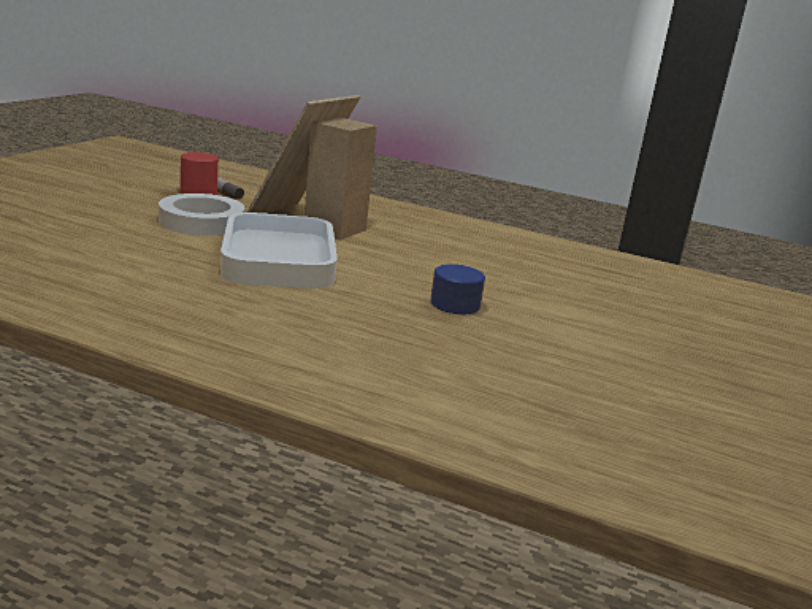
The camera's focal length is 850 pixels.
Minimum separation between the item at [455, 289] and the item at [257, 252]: 5 inches
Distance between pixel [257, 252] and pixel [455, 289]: 10 inches
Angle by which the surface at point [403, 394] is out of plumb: 90°
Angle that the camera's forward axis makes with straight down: 68°
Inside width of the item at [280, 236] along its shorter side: 5 inches
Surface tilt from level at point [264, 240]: 0°
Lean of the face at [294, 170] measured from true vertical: 28°
